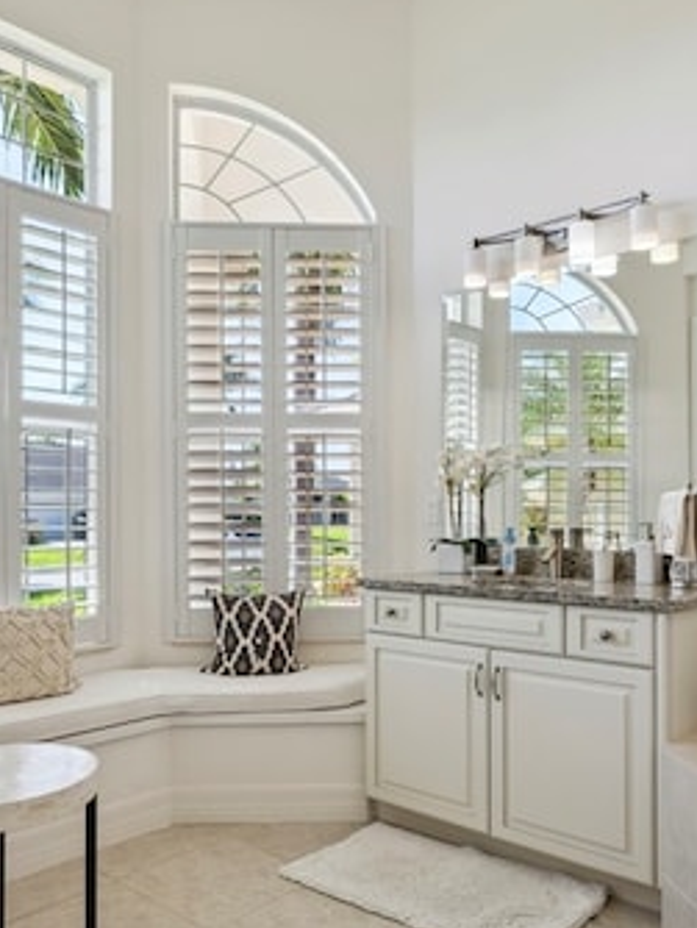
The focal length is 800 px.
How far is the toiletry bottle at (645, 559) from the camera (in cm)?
280.5
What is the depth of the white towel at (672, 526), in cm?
275.2
